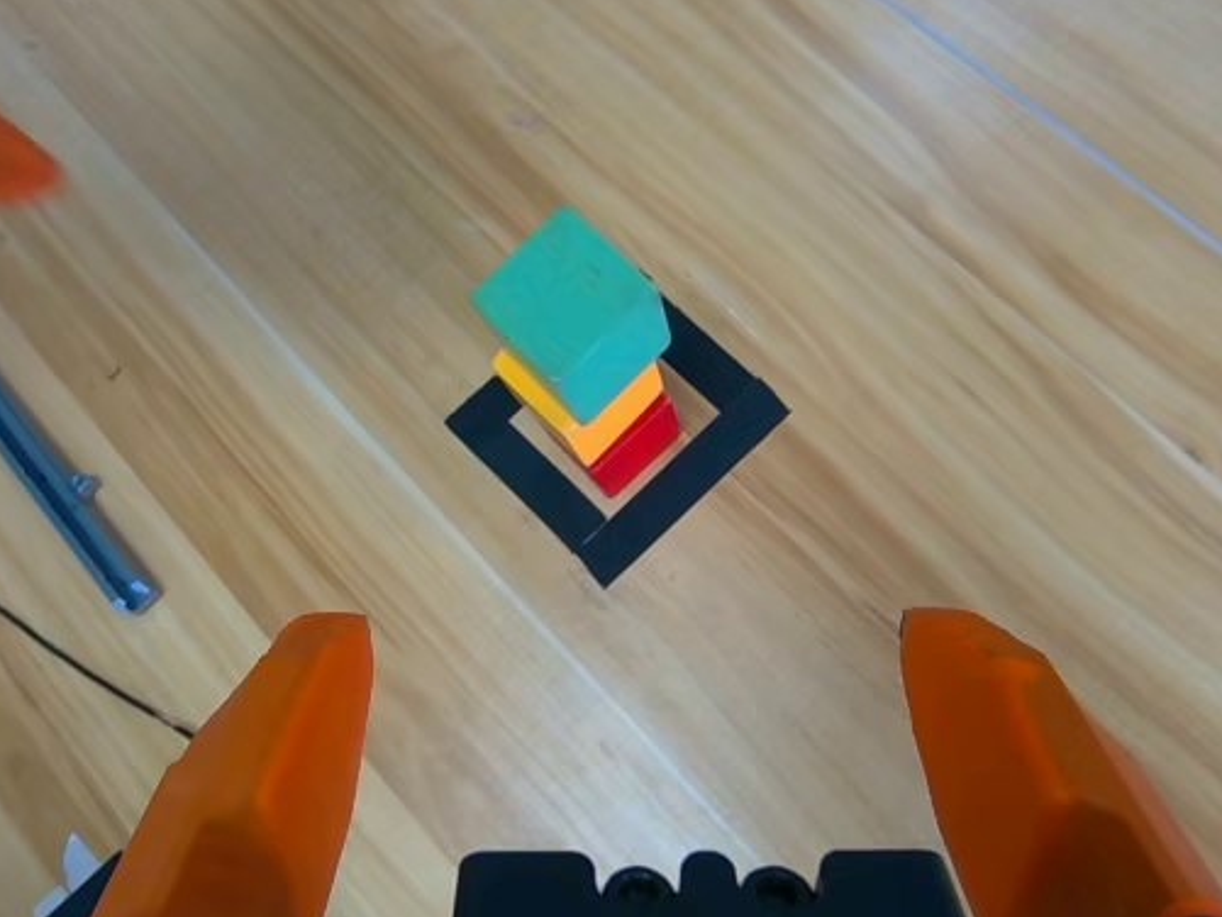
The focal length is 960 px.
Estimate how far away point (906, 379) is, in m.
0.37
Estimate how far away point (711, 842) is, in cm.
36.1
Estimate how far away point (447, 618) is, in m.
0.39
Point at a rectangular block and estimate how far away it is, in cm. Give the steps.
Position in the image: (569, 303)
Edges: (515, 252), (638, 374)
Size in pixels = √((638 − 515)² + (374 − 252)²) = 173 px
Actual size ≈ 5.1 cm
Distance = focal length × actual size ÷ size in pixels = 960 × 5.1 ÷ 173 = 28.3 cm
